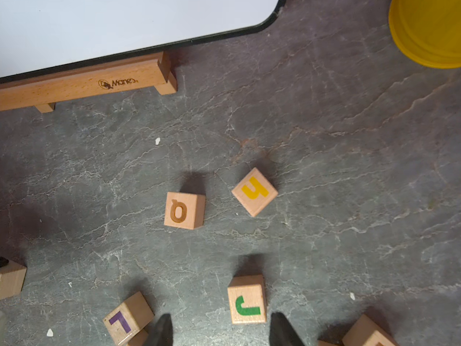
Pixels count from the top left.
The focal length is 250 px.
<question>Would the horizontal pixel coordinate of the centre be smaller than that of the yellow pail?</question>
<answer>Yes.</answer>
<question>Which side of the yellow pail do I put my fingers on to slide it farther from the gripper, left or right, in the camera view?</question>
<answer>Left.</answer>
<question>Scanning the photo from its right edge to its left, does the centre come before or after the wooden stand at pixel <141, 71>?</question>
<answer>Before.</answer>
